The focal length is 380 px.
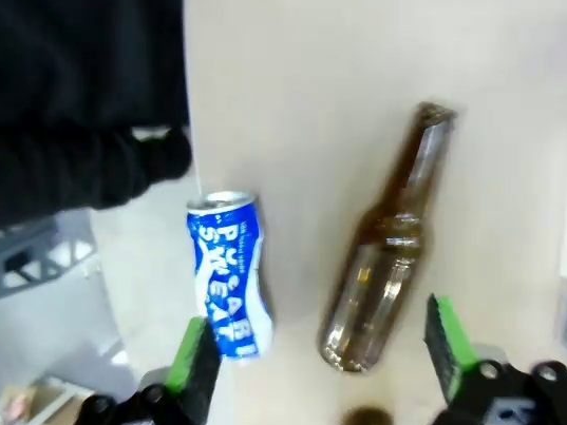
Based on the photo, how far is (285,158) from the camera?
0.931 ft

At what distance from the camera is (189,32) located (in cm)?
27.7

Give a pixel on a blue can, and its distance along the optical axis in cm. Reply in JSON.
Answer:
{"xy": [229, 288], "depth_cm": 28.0}

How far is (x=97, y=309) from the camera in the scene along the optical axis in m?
1.630

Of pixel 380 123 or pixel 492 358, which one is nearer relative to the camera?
pixel 492 358

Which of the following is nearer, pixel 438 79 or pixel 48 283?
pixel 438 79

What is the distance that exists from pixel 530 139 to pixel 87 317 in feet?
6.331

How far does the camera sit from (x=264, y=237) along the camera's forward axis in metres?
0.306

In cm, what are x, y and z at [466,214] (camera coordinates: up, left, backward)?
(-0.1, -13.2, -25.6)

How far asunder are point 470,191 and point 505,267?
0.068 metres

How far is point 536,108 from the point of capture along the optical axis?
22.0 centimetres

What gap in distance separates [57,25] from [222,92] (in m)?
0.142

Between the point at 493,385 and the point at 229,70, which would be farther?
the point at 229,70

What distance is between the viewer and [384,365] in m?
0.306

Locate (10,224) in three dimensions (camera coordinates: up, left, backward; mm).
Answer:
(-10, 247, -284)

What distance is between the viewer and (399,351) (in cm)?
29.9

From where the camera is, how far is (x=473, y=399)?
8.0 cm

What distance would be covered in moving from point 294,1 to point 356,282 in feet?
0.665
